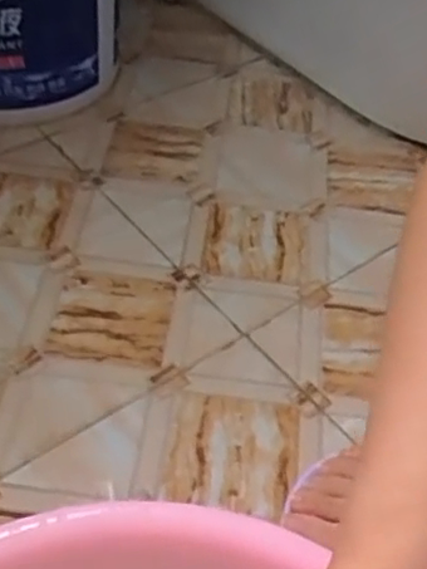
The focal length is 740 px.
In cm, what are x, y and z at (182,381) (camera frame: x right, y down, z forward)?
(-2.2, 7.1, 53.6)

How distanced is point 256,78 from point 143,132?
165 mm

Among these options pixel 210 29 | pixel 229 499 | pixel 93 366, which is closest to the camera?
pixel 229 499

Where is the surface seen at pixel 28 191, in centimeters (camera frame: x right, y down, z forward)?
(-16.4, -8.2, 65.8)

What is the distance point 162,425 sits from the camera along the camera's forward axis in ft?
1.67

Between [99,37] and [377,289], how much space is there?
0.36 metres

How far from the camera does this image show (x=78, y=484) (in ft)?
1.54

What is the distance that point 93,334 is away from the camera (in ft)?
1.83

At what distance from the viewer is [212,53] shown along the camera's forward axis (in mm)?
821

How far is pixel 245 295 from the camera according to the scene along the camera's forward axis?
595mm

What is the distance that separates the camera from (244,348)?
22.00 inches

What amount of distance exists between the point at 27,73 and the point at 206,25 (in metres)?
0.27

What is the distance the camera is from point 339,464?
46.7cm

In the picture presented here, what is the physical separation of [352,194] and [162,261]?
203 millimetres

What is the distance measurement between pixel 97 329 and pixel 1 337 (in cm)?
7.0

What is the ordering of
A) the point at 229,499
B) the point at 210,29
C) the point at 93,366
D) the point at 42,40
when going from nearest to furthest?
the point at 229,499 → the point at 93,366 → the point at 42,40 → the point at 210,29

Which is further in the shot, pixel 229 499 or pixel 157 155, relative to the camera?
pixel 157 155

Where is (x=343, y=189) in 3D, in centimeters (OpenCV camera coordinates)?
(12.4, -9.0, 70.3)

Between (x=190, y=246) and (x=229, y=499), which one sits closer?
(x=229, y=499)

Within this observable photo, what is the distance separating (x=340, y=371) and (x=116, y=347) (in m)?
0.17

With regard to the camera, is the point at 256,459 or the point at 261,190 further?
the point at 261,190

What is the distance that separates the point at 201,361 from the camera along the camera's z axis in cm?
54.8

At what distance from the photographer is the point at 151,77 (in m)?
0.79
